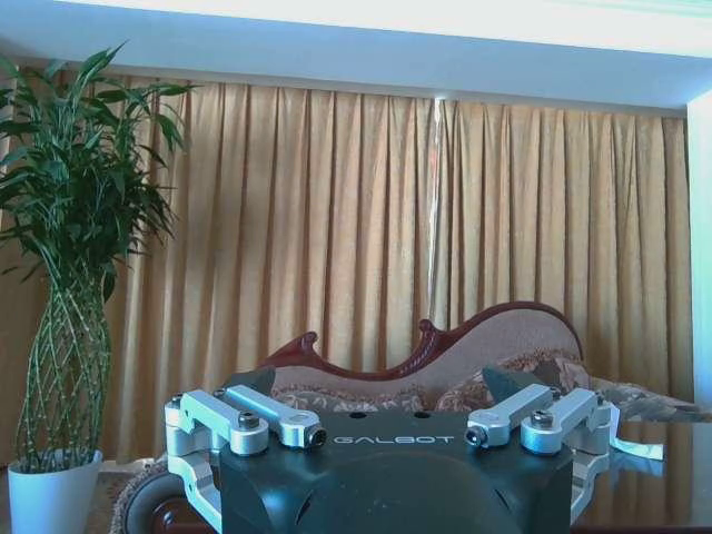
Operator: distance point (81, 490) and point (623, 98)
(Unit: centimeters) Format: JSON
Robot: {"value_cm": 337.9}
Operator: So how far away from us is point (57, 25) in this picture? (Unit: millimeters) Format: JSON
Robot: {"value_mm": 2027}
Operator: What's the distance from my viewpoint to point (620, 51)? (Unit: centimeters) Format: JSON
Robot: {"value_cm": 203.9}
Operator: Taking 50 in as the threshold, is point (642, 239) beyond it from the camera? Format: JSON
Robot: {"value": true}
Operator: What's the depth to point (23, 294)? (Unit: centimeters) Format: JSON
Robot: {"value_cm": 248.0}
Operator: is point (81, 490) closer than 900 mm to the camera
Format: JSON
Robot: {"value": false}
